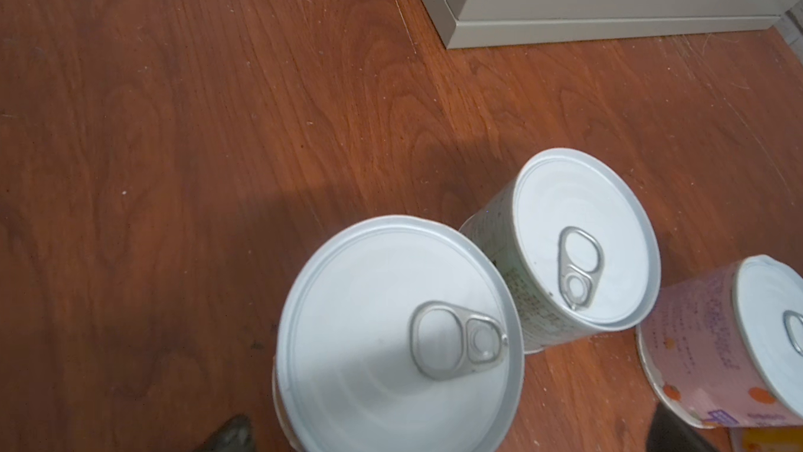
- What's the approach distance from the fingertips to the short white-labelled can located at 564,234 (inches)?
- 3.1 inches.
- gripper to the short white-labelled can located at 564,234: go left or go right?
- Right, as far as I can tell.
